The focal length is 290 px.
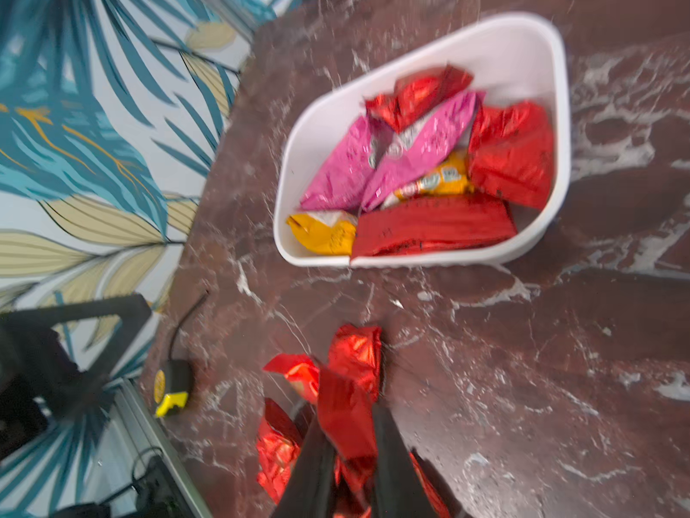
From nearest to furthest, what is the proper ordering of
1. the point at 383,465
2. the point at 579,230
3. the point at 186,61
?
1. the point at 383,465
2. the point at 579,230
3. the point at 186,61

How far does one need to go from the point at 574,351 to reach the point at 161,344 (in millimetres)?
596

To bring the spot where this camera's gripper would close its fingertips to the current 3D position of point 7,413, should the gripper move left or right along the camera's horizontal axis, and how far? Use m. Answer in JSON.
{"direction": "left", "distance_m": 0.183}

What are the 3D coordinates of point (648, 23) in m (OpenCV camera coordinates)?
(0.215, -0.155, 0.199)

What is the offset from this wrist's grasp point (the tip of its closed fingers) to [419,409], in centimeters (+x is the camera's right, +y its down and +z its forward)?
(5.9, 6.5, 14.2)

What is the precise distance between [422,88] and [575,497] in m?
0.27

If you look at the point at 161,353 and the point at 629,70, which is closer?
the point at 629,70

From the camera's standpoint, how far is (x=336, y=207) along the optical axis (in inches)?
11.42

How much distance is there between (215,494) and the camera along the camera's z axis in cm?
36.2

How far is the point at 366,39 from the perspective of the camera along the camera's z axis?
376mm

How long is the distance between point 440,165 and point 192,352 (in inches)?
17.52

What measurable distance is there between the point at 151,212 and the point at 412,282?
550mm

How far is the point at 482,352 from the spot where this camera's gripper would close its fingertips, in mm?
161

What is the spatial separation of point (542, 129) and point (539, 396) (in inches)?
6.52

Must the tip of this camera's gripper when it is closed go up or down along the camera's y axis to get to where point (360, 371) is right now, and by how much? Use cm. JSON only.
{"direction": "down", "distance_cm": 3.9}

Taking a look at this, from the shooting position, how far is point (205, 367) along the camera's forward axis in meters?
0.43

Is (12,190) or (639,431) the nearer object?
(639,431)

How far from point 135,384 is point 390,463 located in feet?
2.30

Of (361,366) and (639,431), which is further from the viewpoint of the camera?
(361,366)

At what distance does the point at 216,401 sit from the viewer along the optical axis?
402 mm

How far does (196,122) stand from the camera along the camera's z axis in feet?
1.99

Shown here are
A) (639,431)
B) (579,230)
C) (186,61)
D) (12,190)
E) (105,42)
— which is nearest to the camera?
(639,431)

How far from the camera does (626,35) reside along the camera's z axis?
0.20m

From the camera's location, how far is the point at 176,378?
16.80 inches

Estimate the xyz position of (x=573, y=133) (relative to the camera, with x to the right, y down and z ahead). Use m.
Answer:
(0.171, -0.088, 0.213)

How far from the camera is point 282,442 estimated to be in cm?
27.0

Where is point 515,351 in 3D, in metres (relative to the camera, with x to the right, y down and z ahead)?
(0.122, 0.061, 0.207)
